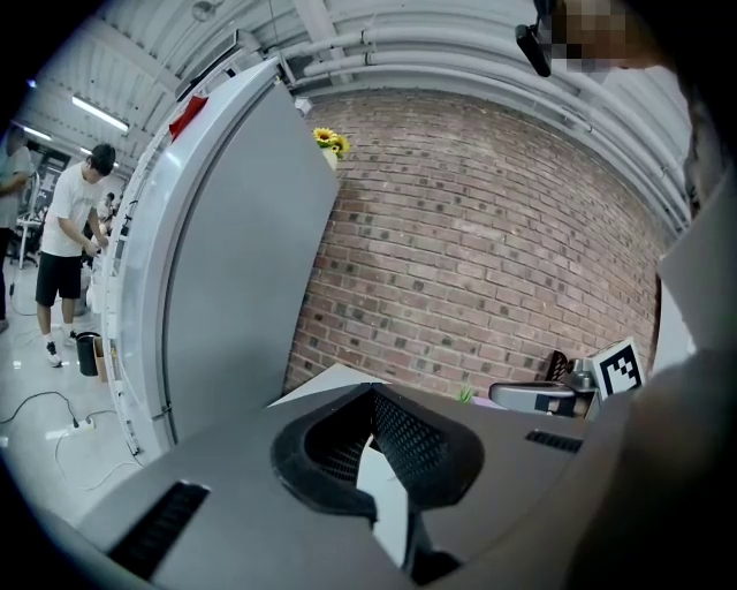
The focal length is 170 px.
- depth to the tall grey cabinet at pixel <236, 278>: 371 mm
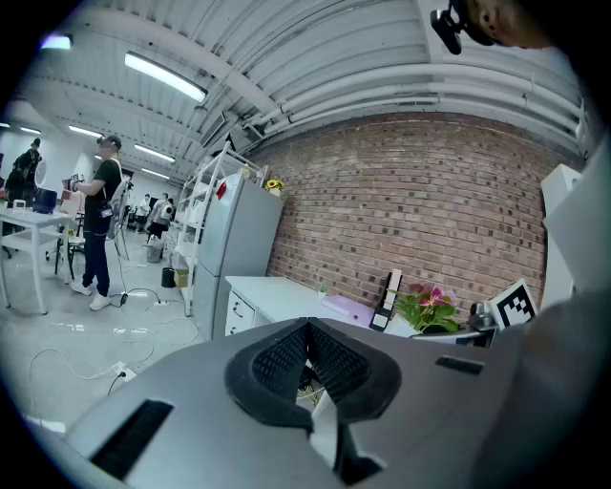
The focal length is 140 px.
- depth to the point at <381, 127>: 1055 mm
